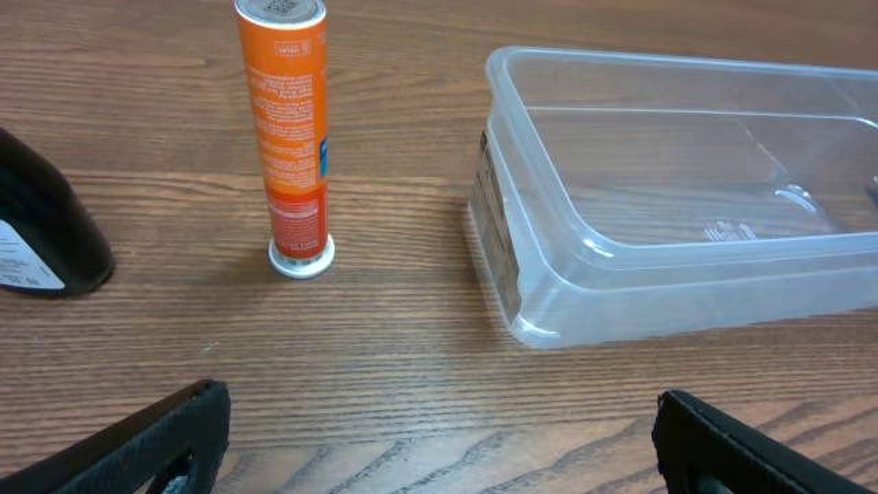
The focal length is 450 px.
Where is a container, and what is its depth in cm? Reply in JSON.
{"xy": [675, 198], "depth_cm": 33.0}
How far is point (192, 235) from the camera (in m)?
0.239
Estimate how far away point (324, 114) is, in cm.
16.9
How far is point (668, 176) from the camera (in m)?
0.320
